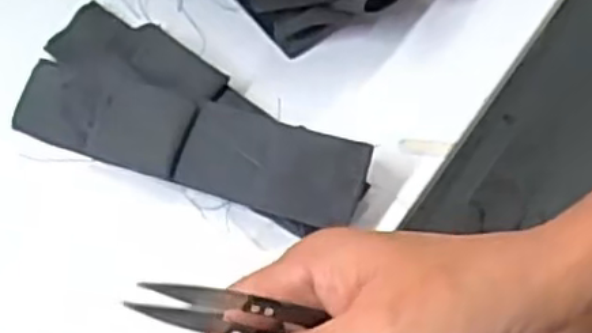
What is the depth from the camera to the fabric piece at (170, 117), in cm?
45.5
